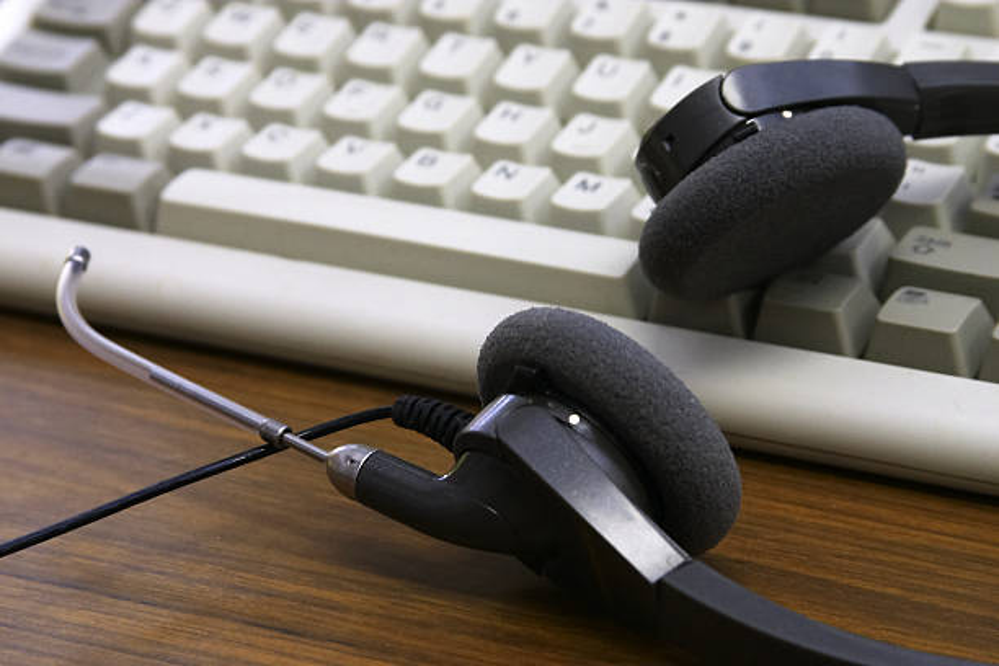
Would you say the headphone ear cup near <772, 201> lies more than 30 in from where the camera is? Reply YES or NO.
NO
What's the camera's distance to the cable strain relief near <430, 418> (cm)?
Roughly 44.8 cm.
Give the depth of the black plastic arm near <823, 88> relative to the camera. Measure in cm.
46.7 cm or so.
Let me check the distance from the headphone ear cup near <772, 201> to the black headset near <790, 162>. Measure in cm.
Around 0.9 cm, point to point.
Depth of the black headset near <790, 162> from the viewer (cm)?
Maybe 43.9 cm.
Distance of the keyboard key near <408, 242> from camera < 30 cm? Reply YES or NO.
NO
